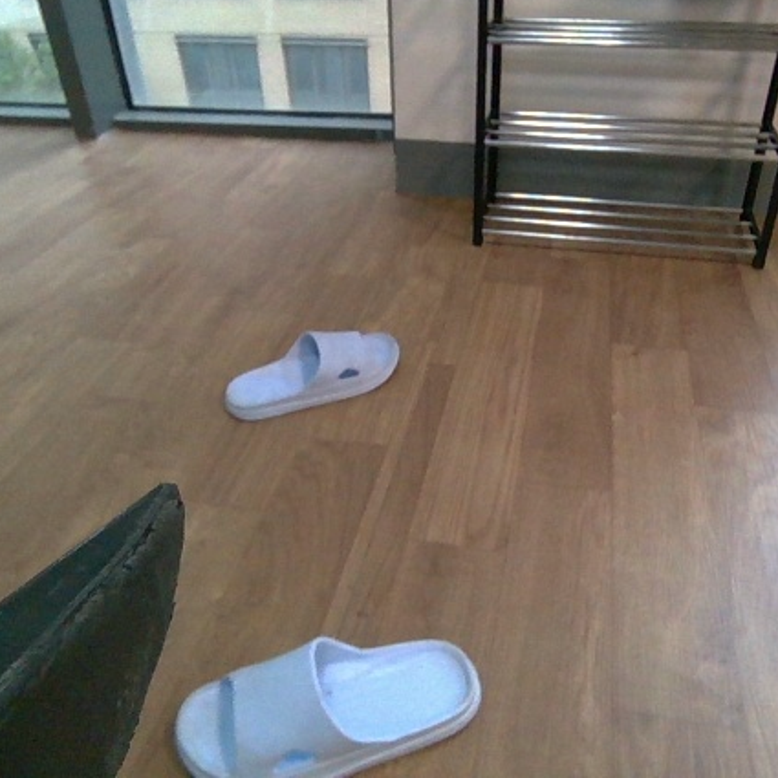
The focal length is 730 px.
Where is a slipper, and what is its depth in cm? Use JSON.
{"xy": [330, 709], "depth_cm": 56.6}
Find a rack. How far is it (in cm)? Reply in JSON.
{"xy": [599, 224], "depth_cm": 133.6}
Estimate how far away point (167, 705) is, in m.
0.600
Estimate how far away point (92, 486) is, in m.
0.799
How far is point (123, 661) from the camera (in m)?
0.083
